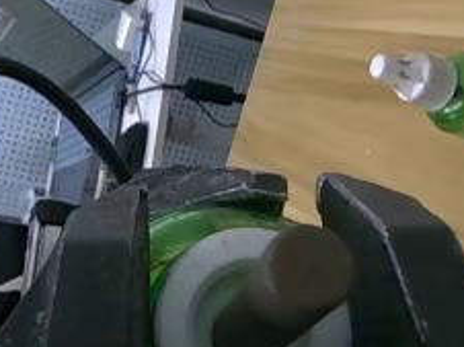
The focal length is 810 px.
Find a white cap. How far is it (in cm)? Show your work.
Pixel: (423, 79)
Edges: (382, 82), (456, 82)
Apparent size = 456 - 382 = 74 px
Physical size: about 3.6 cm
Distance = focal length * physical size / apparent size = 810 * 3.6 / 74 = 39.4 cm
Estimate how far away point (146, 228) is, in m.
0.09
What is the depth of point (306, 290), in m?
0.07
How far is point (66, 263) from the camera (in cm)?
7.7
